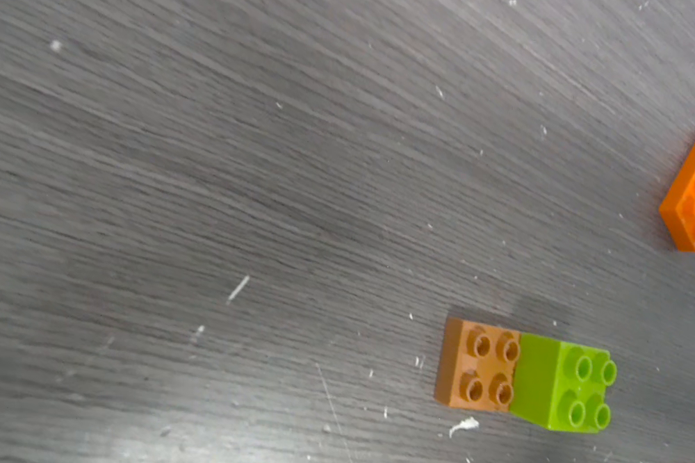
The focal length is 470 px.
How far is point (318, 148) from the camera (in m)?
0.161
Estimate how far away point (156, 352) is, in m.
0.138
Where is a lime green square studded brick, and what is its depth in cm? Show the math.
Location: (566, 374)
Edges: (514, 377), (605, 392)
Apparent size = √((605 − 514)² + (392 − 377)²) = 92 px
Actual size ≈ 3.7 cm
Depth = focal length × actual size / apparent size = 470 × 3.7 / 92 = 18.9 cm
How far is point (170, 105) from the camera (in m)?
0.139
